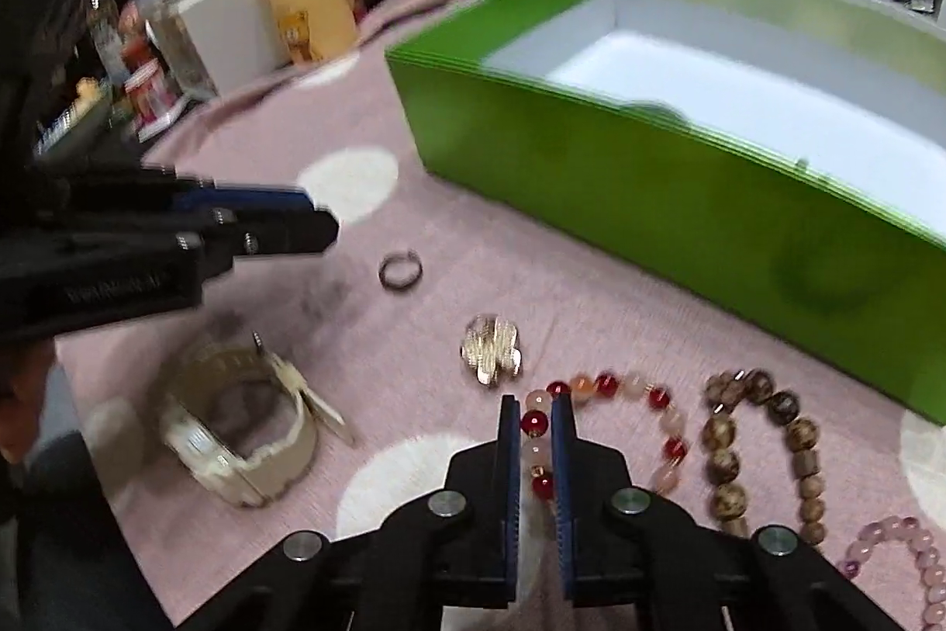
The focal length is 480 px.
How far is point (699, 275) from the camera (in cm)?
16.8
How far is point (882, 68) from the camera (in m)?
0.21
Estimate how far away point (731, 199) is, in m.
0.13
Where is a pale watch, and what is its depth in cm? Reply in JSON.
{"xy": [197, 452], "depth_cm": 12.1}
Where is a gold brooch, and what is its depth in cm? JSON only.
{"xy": [491, 355], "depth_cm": 16.2}
